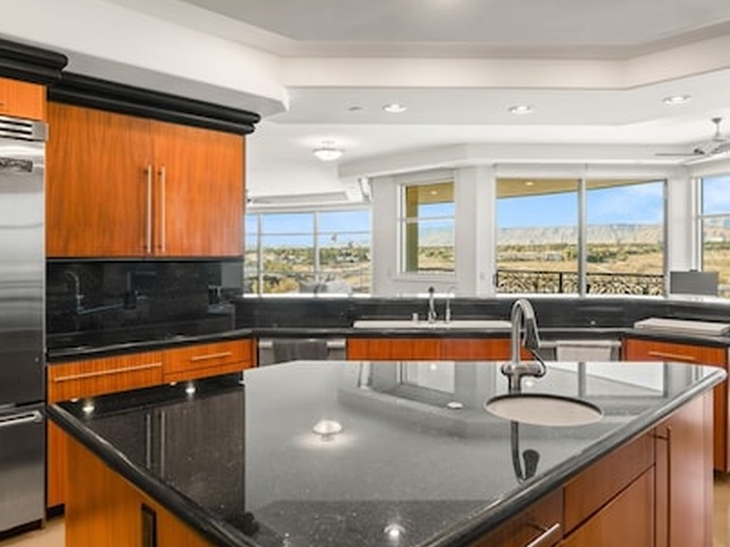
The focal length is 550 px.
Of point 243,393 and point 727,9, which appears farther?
point 727,9

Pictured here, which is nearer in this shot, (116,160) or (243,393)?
(243,393)

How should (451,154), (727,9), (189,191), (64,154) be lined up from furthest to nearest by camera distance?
1. (451,154)
2. (189,191)
3. (64,154)
4. (727,9)

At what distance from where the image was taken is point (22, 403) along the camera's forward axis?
277 cm

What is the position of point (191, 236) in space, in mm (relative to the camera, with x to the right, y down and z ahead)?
(-1180, -257, 3787)

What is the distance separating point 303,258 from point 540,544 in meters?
11.7

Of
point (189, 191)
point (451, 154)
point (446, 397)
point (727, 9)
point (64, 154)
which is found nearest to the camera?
point (446, 397)

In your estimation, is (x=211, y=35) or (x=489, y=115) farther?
(x=489, y=115)

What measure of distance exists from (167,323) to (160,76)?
1.68m

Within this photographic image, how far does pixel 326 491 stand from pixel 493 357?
8.99 feet

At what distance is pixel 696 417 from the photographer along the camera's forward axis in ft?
6.86

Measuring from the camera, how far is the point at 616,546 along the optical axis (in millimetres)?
1541

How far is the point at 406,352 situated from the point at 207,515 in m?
2.74

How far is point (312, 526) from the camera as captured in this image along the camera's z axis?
3.24ft

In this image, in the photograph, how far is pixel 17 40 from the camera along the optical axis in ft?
8.44

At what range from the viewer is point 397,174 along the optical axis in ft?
27.4

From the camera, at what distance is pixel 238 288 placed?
14.1ft

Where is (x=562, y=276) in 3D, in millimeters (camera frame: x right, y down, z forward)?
(2956, 36, 8135)

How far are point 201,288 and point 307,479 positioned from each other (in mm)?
3165

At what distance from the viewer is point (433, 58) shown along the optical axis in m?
3.45

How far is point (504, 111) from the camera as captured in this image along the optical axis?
4.06 meters

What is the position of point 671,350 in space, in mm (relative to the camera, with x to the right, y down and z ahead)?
(1940, 485, 3443)

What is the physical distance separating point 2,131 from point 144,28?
2.97 feet
